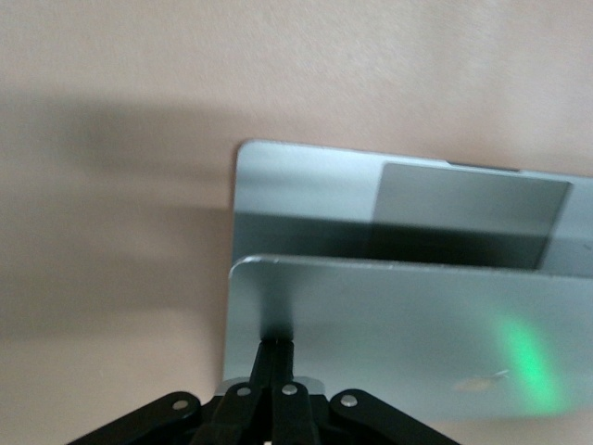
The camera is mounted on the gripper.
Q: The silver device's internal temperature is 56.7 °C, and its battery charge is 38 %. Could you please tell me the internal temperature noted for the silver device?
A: 56.7 °C
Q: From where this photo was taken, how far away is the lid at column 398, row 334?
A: Around 6.7 inches.
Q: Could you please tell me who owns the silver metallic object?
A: Sorry, the photo can't show its owner.
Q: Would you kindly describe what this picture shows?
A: A black gripper reaches toward a silver, laptop-like object with a partly open lid on a plain beige surface, with a green glow reflected on the metal.
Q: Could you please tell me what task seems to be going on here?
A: Possibly opening or closing a laptop
